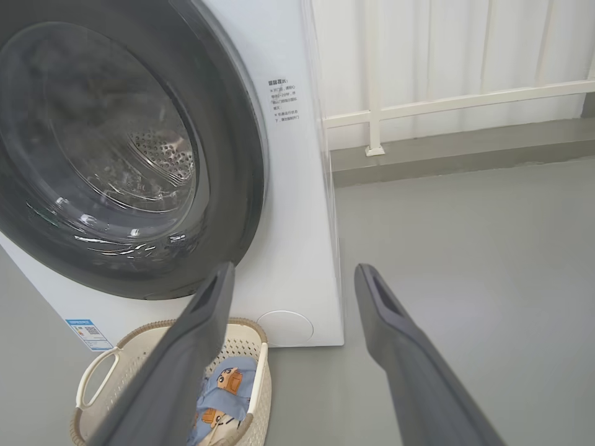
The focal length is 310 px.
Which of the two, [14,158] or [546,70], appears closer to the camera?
[14,158]

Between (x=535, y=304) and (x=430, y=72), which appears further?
(x=430, y=72)

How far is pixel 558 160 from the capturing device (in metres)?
1.134

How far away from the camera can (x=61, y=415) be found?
572 millimetres

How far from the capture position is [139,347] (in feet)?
1.842

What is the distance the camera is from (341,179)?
1.266 meters

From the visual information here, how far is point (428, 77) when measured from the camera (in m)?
1.211

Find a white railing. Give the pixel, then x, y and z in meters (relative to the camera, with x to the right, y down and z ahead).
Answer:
(478, 96), at (0.676, -0.472, 1.193)

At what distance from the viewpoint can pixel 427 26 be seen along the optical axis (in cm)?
115.5

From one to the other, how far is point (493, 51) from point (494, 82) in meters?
0.107

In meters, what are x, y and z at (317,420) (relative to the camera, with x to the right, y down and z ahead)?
(0.034, 0.343, 0.502)

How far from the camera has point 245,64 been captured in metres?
0.364

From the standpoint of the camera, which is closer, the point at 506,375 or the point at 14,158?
the point at 14,158

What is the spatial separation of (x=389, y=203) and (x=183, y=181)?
79.7 cm

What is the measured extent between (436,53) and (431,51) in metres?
0.042

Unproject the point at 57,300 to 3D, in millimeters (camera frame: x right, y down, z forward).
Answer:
(-498, 159, 593)

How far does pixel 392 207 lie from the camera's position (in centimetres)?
107.0

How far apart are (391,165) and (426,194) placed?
186 mm
